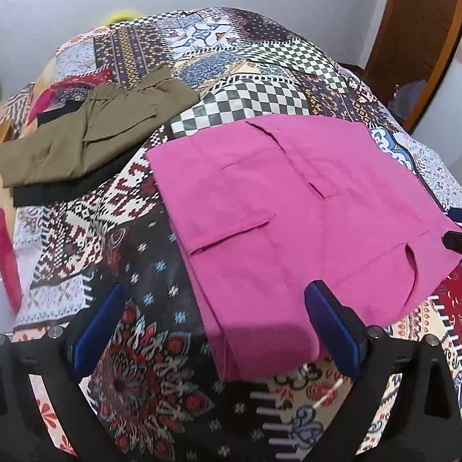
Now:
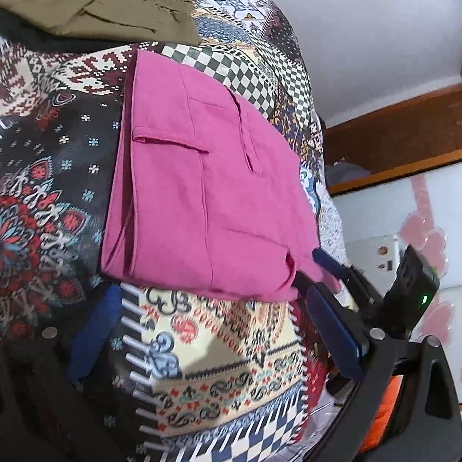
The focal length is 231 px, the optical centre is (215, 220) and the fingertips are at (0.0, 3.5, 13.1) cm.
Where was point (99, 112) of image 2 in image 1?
[152, 234]
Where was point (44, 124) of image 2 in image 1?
[115, 268]
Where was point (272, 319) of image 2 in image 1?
[414, 330]
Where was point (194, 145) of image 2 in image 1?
[250, 226]
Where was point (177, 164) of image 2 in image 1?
[242, 259]
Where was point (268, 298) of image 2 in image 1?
[400, 314]
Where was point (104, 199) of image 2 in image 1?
[196, 314]
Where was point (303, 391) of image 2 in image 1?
out of view
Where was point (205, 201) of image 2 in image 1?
[287, 279]
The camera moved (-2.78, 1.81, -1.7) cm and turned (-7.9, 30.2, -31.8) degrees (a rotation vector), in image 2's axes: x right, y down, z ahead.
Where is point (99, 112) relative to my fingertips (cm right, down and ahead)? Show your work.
Same point in image 1: (152, 234)
Lens distortion: too large to triangulate
Depth by eye ~ 12.8 cm
Right of the camera ~ -7.7 cm
Down from the camera ~ -7.2 cm
From the fingertips = (right, down, depth) - fingertips = (-7.7, -7.2, 12.8) - (0.0, 3.5, 13.1) = (-7.7, -10.7, -0.3) cm
Between the fingers? no
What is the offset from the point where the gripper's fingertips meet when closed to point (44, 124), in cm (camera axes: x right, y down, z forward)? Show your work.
Same point in image 1: (115, 268)
Lens distortion: too large to triangulate
Depth by eye ~ 11.6 cm
Right of the camera ~ -11.8 cm
Down from the camera ~ -6.6 cm
From the fingertips = (right, down, depth) - fingertips = (-11.8, -6.6, 11.6) - (0.0, 3.5, 13.1) = (-11.8, -10.1, -1.5) cm
Between the fingers? no
